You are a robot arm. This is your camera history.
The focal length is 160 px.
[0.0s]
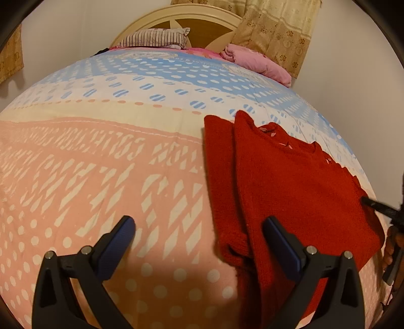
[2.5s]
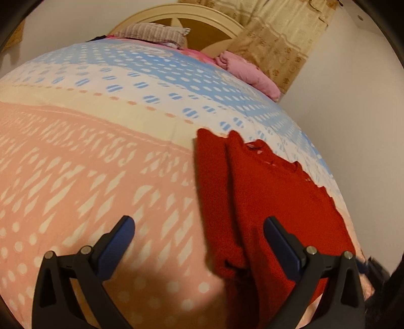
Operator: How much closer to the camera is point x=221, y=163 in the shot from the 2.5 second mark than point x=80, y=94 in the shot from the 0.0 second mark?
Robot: 4.8 cm.
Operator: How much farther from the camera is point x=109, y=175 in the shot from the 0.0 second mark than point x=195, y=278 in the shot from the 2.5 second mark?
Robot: 3.1 cm.
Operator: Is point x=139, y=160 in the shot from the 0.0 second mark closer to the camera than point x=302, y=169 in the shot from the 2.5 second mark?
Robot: Yes.
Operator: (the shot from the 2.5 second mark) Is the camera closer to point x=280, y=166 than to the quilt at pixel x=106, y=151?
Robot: No.
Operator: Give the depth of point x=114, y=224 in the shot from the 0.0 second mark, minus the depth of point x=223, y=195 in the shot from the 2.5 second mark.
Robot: -3.8 cm.
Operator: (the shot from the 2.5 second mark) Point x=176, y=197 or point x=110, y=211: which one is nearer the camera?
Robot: Point x=110, y=211.
